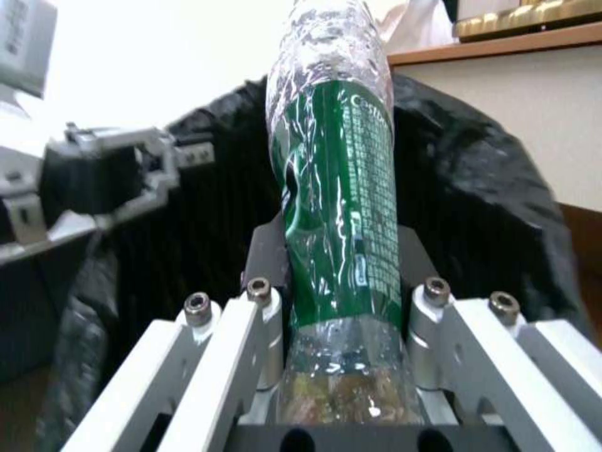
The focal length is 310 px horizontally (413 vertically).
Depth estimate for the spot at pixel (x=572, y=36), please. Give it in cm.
Roughly 36.1 centimeters.
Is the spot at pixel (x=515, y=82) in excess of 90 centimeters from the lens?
No
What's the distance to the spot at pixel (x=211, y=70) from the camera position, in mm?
I'd estimate 457 millimeters.
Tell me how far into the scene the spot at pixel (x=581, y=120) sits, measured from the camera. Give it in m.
0.376 meters, roughly.
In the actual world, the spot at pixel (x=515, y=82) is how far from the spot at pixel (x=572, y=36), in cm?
7.0 centimeters
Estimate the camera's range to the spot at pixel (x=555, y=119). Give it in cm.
Maybe 39.8 centimeters.
